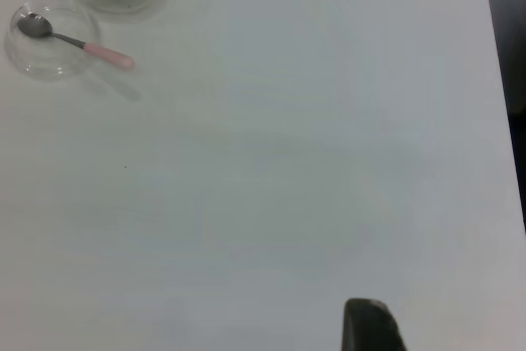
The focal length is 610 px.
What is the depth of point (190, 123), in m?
0.544
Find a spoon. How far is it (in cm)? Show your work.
Pixel: (34, 25)
Opposite edges: (20, 19), (127, 69)
Apparent size = √((127 - 20)² + (69 - 19)²) = 118 px
True size ≈ 11.3 cm
Distance = focal length × true size / apparent size = 610 × 11.3 / 118 = 58.4 cm
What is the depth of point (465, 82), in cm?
58.1
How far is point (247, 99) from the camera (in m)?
0.559
